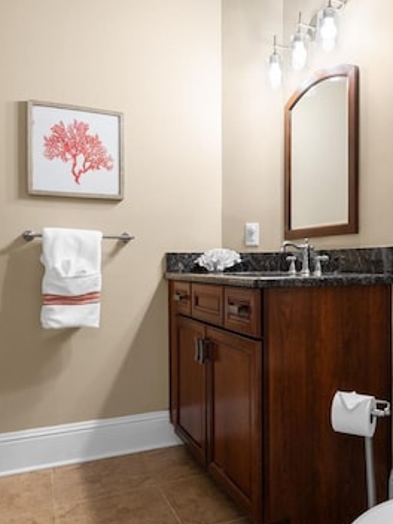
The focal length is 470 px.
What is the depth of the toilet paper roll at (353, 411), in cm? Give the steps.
Edges: (353, 391), (353, 435)
Real span: about 11.7 cm
Span in pixels = 435 - 391 = 44 px
Depth = focal length * real span / span in pixels = 470 * 11.7 / 44 = 125.0 cm
